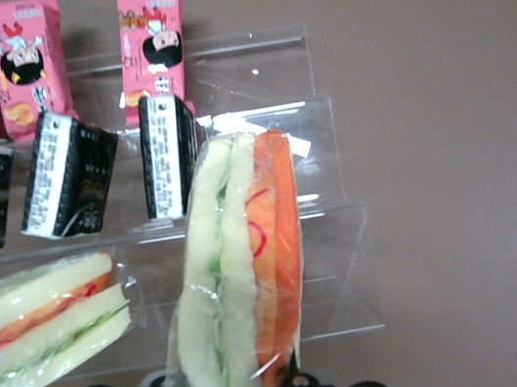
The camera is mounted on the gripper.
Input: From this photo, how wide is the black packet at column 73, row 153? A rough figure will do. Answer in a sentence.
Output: To grasp the black packet at column 73, row 153, the gripper must open about 5cm.
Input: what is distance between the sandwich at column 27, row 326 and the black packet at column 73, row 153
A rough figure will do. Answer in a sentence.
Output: Taking depth into account, the sandwich at column 27, row 326 and the black packet at column 73, row 153 are 10cm apart.
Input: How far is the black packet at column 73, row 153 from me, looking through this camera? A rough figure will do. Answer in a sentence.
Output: The scene depth at the black packet at column 73, row 153 is 22cm.
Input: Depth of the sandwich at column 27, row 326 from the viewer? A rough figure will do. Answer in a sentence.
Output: The camera is separated from the sandwich at column 27, row 326 by 18cm.
